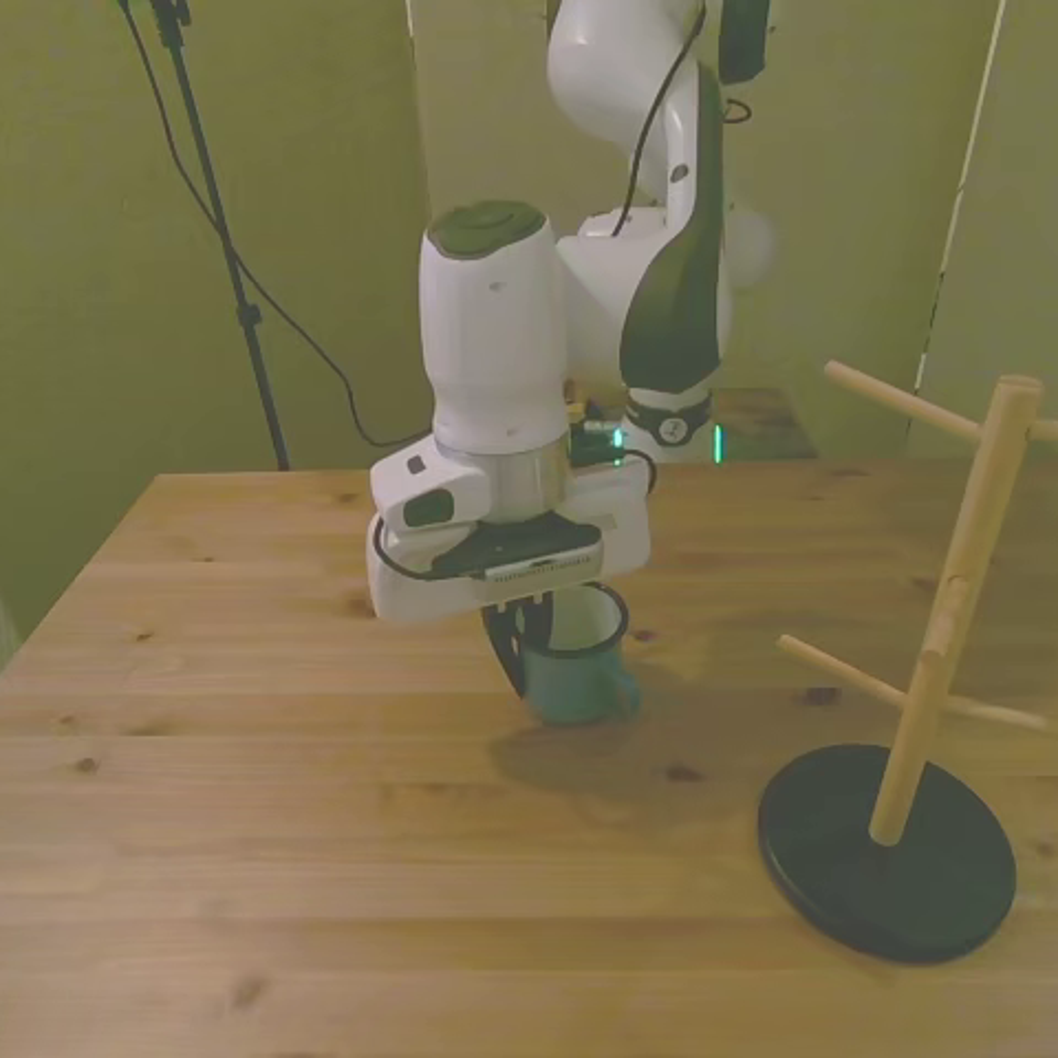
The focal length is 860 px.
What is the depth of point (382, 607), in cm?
56.8
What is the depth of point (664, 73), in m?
0.601
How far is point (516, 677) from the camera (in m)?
0.646
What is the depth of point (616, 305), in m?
0.532
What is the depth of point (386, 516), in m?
0.525
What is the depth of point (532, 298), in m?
0.479
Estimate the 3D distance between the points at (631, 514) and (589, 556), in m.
0.041
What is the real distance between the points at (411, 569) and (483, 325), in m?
0.173
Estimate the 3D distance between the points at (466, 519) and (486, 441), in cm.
5.4
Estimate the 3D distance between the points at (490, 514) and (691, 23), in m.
0.420
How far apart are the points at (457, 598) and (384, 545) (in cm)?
7.1
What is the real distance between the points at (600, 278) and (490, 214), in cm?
8.4
